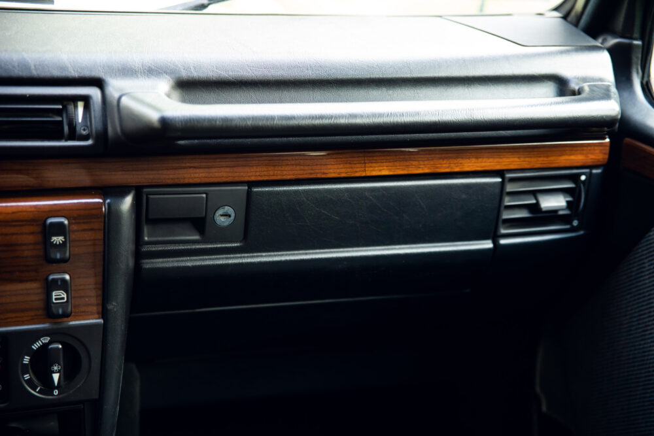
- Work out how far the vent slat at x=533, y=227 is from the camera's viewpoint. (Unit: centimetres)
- 110.7 cm
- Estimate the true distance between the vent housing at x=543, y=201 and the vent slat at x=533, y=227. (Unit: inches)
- 1.4 in
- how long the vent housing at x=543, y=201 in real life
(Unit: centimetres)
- 9.7 cm
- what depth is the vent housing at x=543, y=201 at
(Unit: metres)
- 1.088 m
